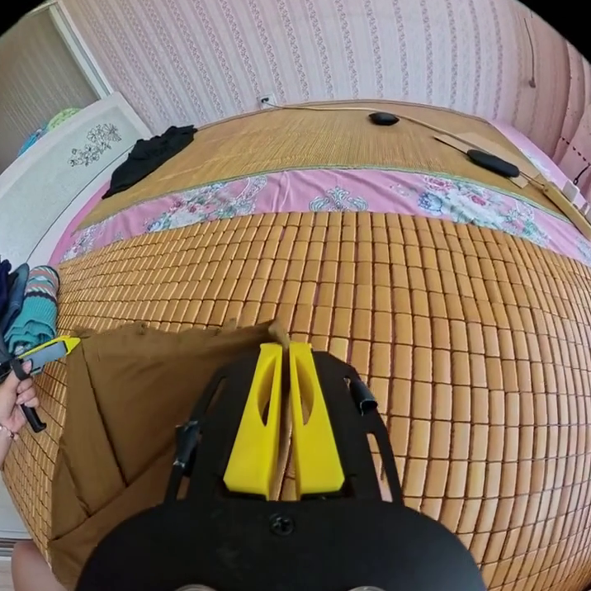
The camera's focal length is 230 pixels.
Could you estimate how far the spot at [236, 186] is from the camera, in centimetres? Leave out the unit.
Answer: 52.0
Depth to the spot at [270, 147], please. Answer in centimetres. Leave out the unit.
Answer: 63.7
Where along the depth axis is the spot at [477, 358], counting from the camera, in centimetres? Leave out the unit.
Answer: 21.4
